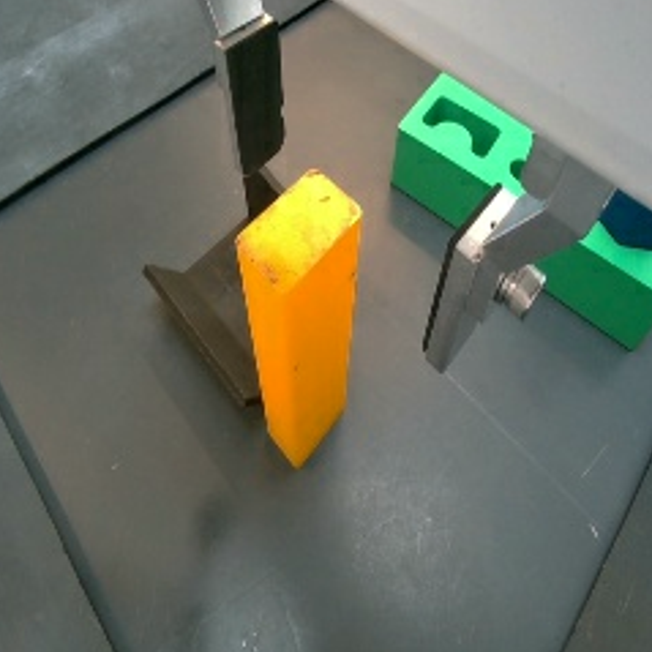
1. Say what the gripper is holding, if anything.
The gripper isn't holding anything; its jaws are open.
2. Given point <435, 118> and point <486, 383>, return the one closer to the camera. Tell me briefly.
Point <486, 383> is nearer the lens.
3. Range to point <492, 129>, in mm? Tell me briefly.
Somewhere near 376mm.
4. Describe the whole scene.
A tall yellow block stands on a dark grey surface, with a dark brown angled piece behind it. Open metal gripper jaws reach in from the top and right. A green block with cut-out recesses sits toward the upper right, with something dark blue at the right edge.
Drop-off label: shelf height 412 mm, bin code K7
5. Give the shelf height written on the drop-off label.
412 mm
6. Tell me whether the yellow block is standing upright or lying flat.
The yellow block is standing upright on its end.
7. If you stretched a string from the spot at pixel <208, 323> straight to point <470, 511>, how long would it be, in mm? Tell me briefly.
Looks like 208mm.
